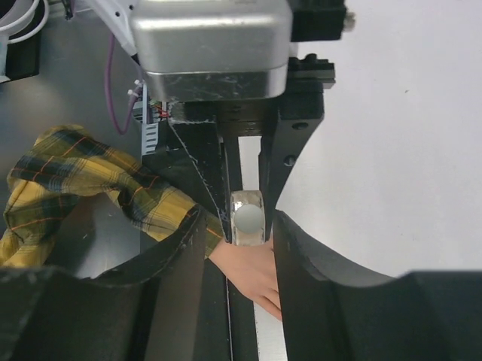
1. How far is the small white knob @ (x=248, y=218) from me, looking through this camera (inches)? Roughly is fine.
7 inches
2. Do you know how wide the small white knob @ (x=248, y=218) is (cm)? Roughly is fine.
2 centimeters
